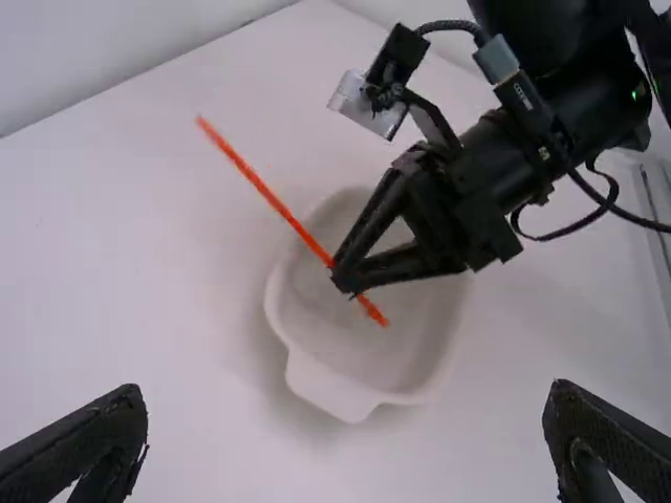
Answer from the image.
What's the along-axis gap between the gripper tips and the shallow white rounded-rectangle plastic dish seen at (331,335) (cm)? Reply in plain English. The remaining forward travel before the fingers are even with the shallow white rounded-rectangle plastic dish is 18.9 centimeters.
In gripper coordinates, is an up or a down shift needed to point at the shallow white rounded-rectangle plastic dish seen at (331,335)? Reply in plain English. For pointing at the shallow white rounded-rectangle plastic dish seen at (331,335), the required vertical shift in the tool frame is down.
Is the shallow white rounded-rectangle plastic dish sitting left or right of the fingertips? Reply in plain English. Aligning the TCP with the shallow white rounded-rectangle plastic dish requires a shift to the left.
